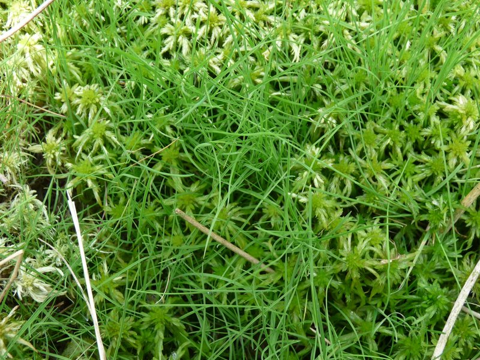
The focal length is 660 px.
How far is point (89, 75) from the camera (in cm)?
31.6
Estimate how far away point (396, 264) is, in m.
0.279
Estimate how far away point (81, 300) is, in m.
0.282
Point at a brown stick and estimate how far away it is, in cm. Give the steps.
Location: (222, 240)
Endpoints: (175, 210), (272, 272)
Apparent span = √((272 - 175)² + (272 - 210)²) = 115 px
Physical span ≈ 5.0 cm
Depth = focal length × physical span / apparent span = 660 × 5.0 / 115 = 28.7 cm
